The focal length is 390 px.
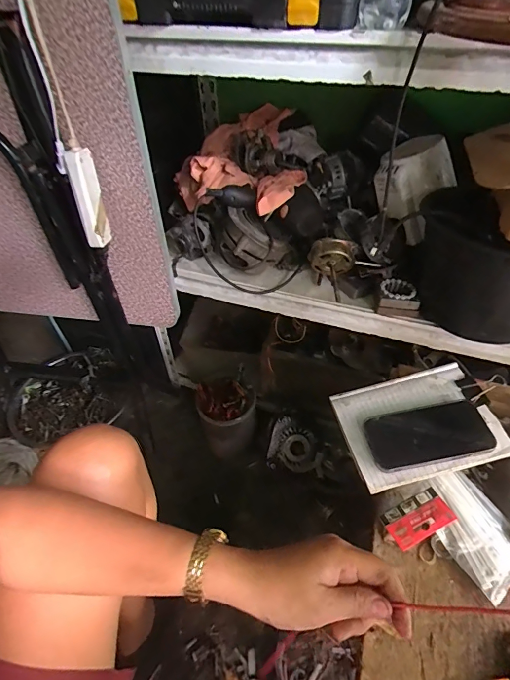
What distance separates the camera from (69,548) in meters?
0.309

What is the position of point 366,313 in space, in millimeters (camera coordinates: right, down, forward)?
(195, -46, 675)

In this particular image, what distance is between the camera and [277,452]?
2.632 ft

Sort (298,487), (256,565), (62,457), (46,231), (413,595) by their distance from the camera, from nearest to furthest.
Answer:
(256,565) < (62,457) < (413,595) < (46,231) < (298,487)

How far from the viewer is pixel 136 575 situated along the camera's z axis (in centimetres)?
31.2

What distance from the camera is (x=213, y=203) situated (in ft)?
2.421

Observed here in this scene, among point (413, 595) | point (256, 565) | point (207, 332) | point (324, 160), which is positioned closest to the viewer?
point (256, 565)

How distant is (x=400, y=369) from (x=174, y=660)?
0.635 metres

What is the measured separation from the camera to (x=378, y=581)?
0.967 ft

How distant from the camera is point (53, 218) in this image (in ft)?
2.043

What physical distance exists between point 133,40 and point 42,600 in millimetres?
651

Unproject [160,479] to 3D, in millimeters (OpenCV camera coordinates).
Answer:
(-219, 325, 897)

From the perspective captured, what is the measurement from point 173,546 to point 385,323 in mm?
510

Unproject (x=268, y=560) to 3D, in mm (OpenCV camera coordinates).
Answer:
(11, 177, 311)

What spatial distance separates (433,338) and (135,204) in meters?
0.540

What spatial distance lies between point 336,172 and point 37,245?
567 mm

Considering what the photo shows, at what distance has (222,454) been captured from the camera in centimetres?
92.3

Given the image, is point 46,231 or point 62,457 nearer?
point 62,457

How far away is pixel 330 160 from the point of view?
744mm

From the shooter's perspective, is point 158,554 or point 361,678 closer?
point 158,554

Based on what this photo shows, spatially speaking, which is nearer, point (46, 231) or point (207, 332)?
point (46, 231)

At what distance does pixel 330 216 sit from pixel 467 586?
0.611 m

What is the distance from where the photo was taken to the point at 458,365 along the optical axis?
0.618m
